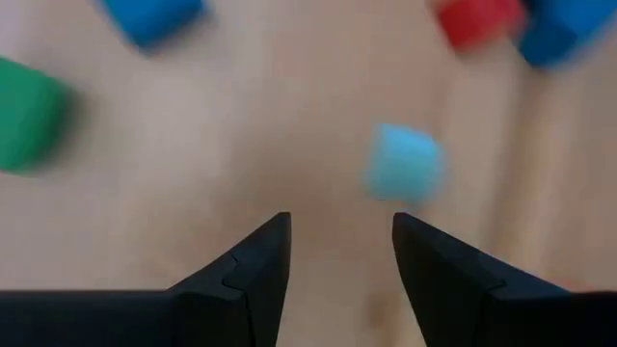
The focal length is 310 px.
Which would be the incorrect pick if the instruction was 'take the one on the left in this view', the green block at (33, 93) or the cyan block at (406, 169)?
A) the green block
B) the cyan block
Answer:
B) the cyan block
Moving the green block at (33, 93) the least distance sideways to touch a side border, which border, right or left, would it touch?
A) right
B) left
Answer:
B) left
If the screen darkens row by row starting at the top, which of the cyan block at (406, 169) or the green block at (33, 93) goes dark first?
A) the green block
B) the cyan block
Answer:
A) the green block
